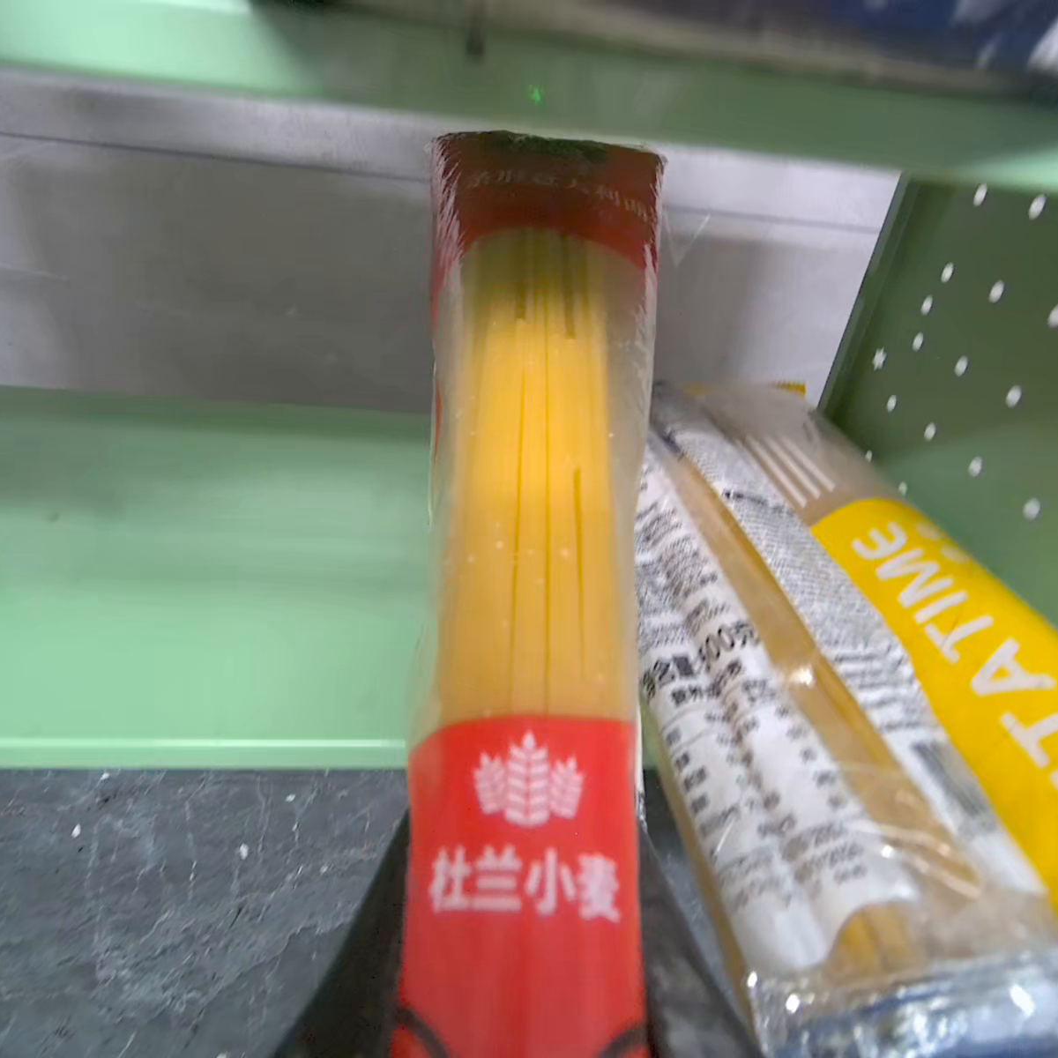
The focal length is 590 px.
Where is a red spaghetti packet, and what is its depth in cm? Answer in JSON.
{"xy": [524, 972], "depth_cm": 4.9}
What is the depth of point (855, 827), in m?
0.120
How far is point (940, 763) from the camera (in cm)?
13.1
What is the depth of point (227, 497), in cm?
24.4
